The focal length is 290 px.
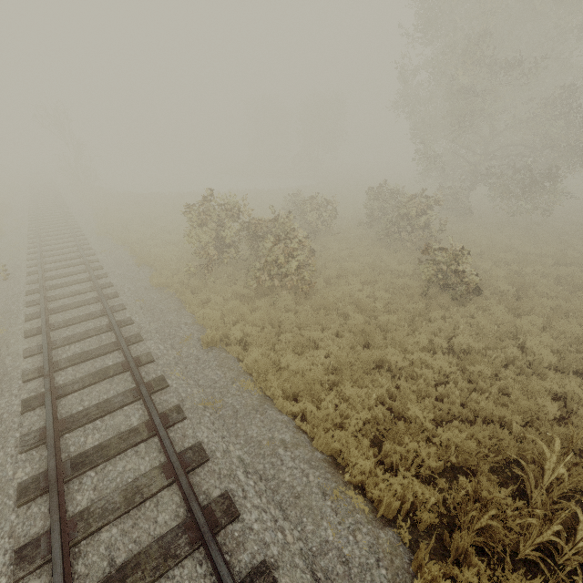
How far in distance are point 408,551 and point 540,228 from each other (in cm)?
2246

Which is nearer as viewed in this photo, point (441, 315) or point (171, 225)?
point (441, 315)

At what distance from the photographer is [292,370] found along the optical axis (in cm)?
752

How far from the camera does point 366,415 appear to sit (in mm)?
5848

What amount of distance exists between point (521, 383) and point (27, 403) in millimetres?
10584

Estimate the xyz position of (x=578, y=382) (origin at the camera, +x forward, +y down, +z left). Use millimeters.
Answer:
(6910, 2149, -6813)

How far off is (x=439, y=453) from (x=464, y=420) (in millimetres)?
1300

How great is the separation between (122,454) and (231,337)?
389 centimetres

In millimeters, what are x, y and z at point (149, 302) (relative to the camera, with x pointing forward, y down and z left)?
(9875, 386, 4799)

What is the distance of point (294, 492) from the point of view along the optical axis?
4559 millimetres

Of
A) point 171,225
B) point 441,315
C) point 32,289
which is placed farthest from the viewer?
point 171,225

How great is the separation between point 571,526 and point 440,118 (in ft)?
87.3

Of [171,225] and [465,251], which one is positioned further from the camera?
[171,225]

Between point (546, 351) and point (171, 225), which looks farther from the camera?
point (171, 225)

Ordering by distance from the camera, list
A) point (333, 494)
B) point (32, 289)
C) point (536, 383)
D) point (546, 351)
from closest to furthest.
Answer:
point (333, 494) → point (536, 383) → point (546, 351) → point (32, 289)

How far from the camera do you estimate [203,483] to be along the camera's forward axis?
14.9 feet

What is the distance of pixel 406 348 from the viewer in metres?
8.15

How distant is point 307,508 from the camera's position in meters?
4.36

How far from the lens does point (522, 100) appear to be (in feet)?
71.5
